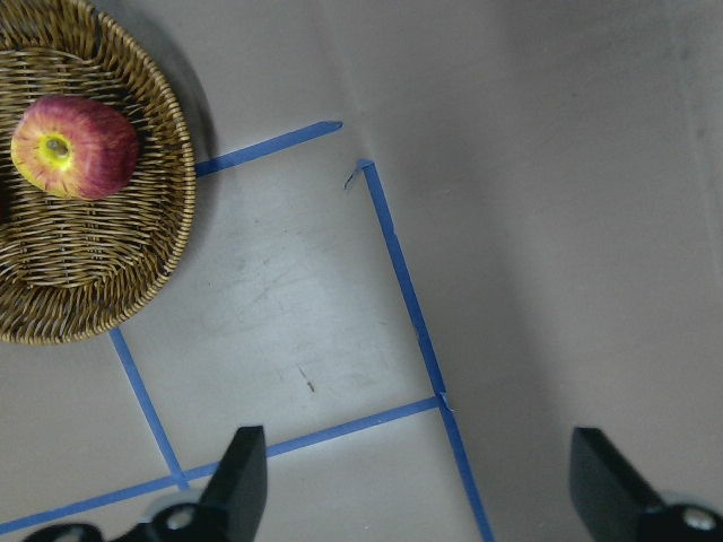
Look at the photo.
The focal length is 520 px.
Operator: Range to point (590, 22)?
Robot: Roughly 15 inches from the viewpoint.
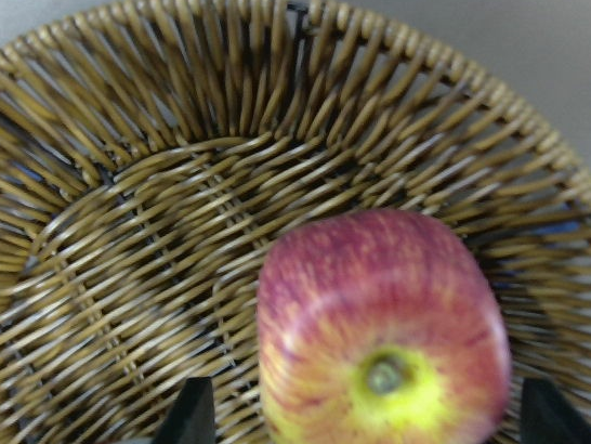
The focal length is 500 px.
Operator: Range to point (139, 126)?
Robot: Roughly 6 inches from the viewpoint.
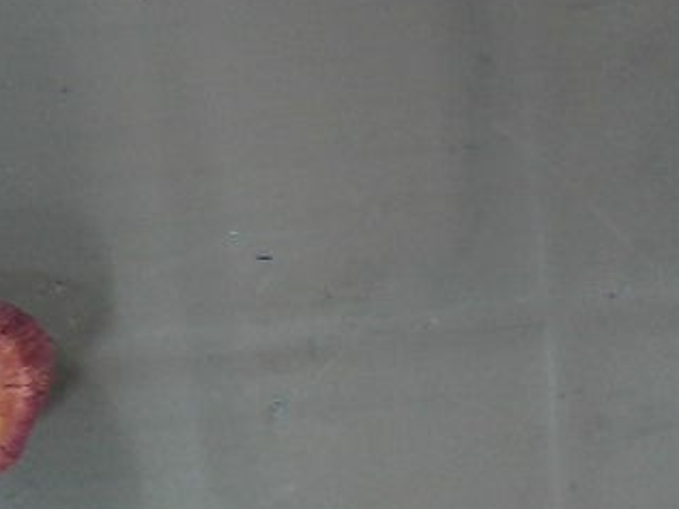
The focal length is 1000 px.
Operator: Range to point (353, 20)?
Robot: Roughly 16 inches from the viewpoint.
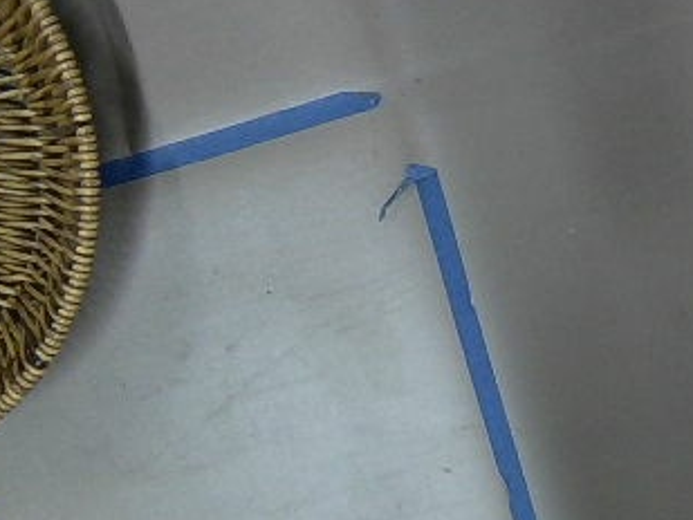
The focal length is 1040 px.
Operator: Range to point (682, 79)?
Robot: Roughly 16 inches from the viewpoint.
